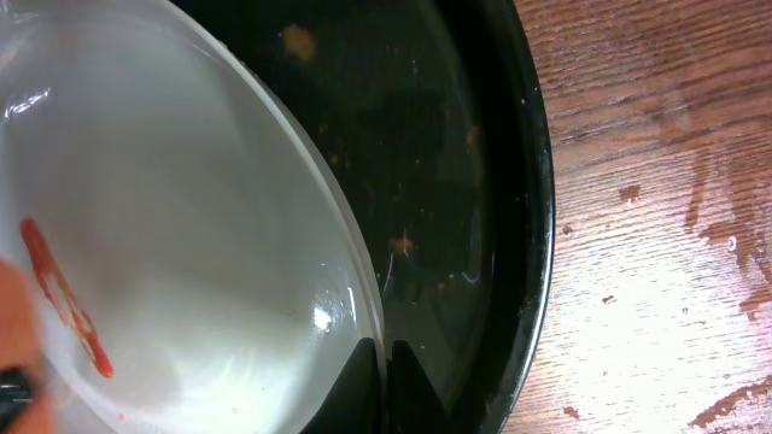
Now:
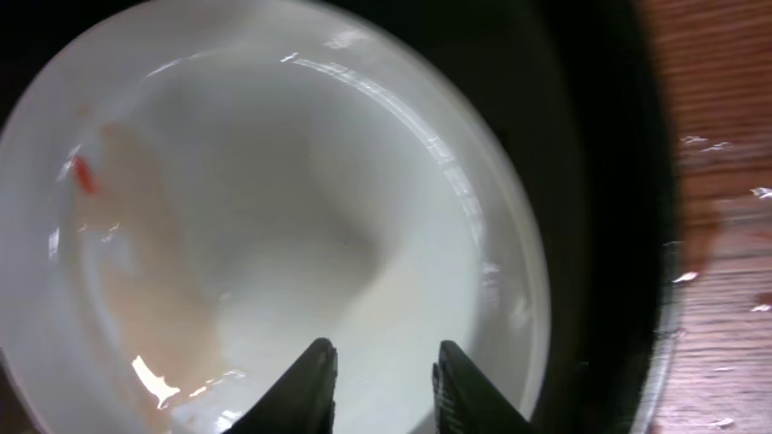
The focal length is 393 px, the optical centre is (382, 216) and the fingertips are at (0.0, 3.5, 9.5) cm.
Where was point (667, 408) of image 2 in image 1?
[568, 296]
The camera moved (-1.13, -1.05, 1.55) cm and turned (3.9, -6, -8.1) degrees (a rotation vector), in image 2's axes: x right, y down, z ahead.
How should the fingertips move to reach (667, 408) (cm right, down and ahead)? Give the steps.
Same point in image 1: (568, 296)
Lens distortion: small
Without the rotation = (568, 296) rotated by (-3.9, 6, 8.1) degrees = (609, 360)
Shift in x = 609 - 667 = -58 px
Pixels from centre = 609 - 382 = 227 px
Depth = (focal length * move right - pixels from centre * move ahead) / shift = (393 * (-1.13) - 227 * 1.55) / (-58) = (-444.09 - 351.85) / (-58) = -795.94 / (-58) = 13.7 cm
Right of the camera ≈ 10.1 cm
Down from the camera ≈ 6.8 cm
Offset = (right, down, depth) - fingertips = (10.1, 6.8, 13.7) - (0.0, 3.5, 9.5) = (10.1, 3.3, 4.2) cm
Would the fingertips close on that exact spot? no
